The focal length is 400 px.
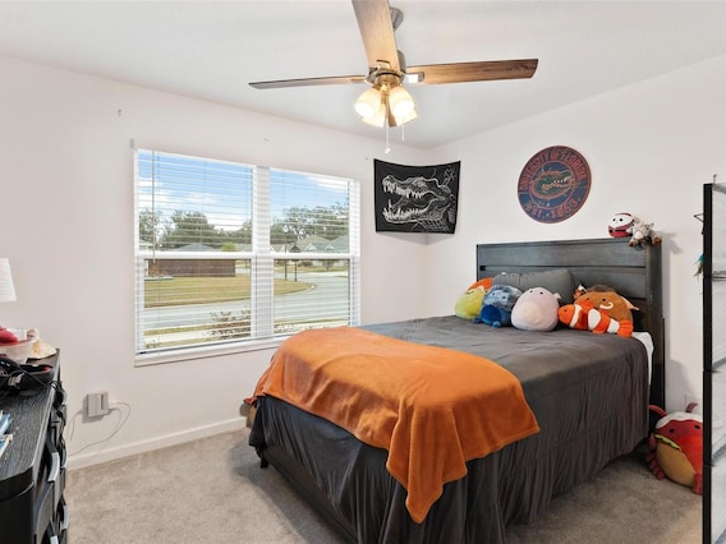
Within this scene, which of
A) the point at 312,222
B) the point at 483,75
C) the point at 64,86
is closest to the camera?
the point at 483,75

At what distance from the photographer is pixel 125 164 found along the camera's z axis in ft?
9.16

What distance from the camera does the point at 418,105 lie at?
311cm

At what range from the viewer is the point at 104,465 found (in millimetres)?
2630

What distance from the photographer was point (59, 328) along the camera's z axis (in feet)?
8.44

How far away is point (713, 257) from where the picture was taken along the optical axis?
1.46 m

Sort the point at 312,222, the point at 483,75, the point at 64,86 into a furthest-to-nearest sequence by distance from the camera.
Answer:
the point at 312,222 > the point at 64,86 > the point at 483,75

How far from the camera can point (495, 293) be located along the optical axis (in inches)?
119

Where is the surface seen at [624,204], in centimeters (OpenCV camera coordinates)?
(192, -49, 285)

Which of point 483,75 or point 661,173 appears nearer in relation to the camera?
point 483,75

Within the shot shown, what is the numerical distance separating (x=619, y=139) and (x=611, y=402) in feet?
6.32

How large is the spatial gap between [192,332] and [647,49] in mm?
3608

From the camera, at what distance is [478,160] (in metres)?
3.90

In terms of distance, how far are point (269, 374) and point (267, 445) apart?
44 centimetres

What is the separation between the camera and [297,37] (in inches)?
86.7

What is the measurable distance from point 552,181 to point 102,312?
139 inches

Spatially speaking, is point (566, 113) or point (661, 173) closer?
point (661, 173)

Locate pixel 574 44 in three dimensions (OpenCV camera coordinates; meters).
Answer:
(1.22, -1.31, 2.24)

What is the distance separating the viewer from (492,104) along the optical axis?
123 inches

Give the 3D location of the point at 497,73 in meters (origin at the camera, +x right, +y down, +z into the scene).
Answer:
(0.61, -0.90, 1.78)

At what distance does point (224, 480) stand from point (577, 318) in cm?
244

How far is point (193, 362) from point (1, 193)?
1.57 metres
